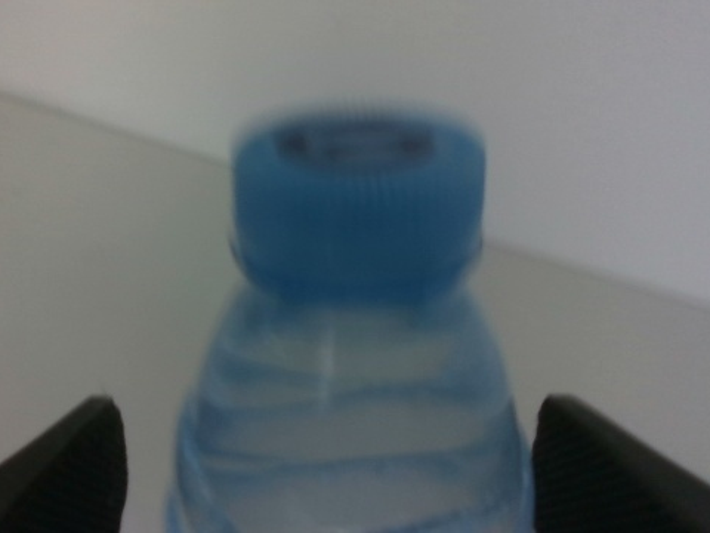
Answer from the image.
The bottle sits 6 in from the gripper's fingertips.
